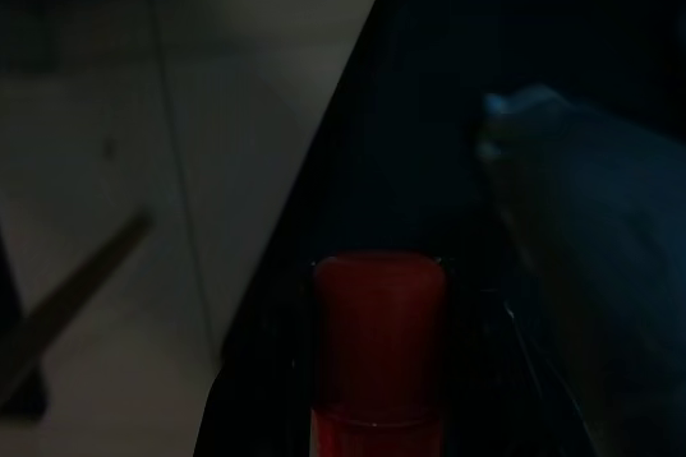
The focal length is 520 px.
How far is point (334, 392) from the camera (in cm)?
9.3
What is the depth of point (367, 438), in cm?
9.1
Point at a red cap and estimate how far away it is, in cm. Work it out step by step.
Pixel: (381, 298)
Edge pixels: (380, 253), (380, 423)
Size in the image = 423 - 253 = 170 px
Physical size ≈ 3.0 cm
Depth = focal length × physical size / size in the image = 520 × 3.0 / 170 = 9.2 cm
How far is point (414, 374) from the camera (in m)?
0.090
